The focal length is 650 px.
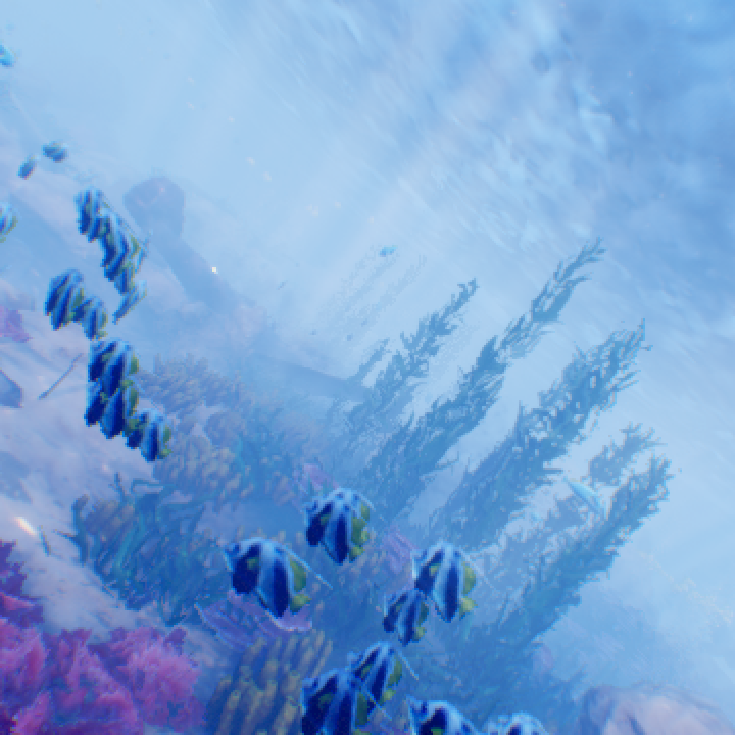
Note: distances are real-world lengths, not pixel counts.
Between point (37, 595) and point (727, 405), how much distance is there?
32.7m

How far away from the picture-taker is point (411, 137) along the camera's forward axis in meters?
33.2

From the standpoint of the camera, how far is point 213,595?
8667 mm

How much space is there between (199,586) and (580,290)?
28.9 metres

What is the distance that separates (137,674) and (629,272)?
79.7ft

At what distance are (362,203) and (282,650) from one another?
64.1m

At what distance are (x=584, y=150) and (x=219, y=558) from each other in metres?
16.1

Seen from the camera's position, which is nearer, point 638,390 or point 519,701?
point 519,701

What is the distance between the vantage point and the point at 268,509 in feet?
40.2

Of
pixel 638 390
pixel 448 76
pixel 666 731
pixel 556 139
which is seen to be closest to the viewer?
pixel 666 731

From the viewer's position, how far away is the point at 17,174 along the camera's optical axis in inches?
890

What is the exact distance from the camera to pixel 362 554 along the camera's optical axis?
11.2 metres

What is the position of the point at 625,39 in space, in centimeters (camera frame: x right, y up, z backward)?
(565, 714, -1373)

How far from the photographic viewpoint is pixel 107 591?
840cm

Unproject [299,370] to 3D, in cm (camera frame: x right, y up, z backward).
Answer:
(-231, -9, -2308)

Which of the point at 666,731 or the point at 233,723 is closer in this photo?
the point at 233,723

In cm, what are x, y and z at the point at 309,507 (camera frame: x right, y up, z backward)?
(-43, -108, -513)

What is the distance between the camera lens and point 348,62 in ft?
99.4

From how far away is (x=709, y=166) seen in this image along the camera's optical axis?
15359mm

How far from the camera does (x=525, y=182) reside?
2613 cm

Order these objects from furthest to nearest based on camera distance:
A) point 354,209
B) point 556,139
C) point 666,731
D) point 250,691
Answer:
1. point 354,209
2. point 556,139
3. point 666,731
4. point 250,691

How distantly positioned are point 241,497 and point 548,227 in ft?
70.7
